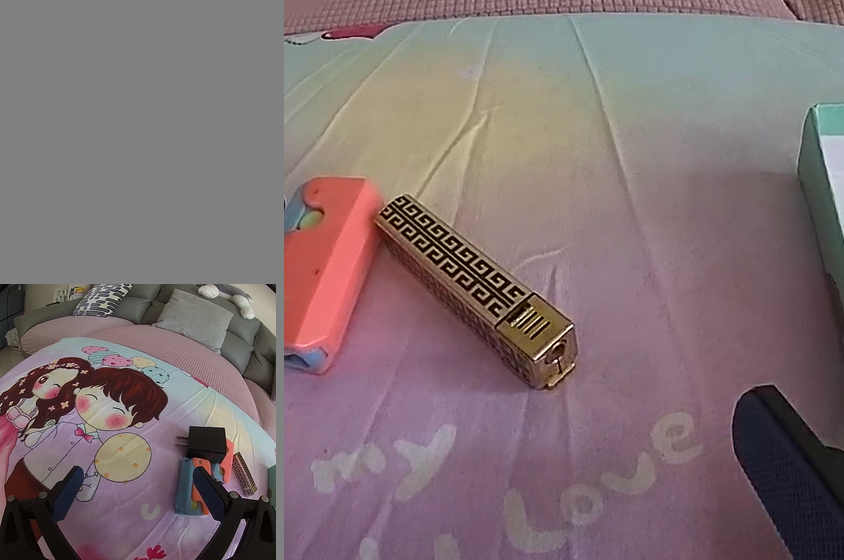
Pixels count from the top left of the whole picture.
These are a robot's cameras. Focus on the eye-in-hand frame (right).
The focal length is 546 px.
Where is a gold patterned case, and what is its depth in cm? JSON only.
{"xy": [475, 289], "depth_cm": 15.3}
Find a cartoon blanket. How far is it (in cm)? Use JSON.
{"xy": [492, 488], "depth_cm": 13.1}
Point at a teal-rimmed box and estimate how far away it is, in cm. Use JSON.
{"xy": [820, 169], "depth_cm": 14.9}
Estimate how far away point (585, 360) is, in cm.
15.2
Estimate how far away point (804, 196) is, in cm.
17.5
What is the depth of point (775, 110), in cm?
20.9
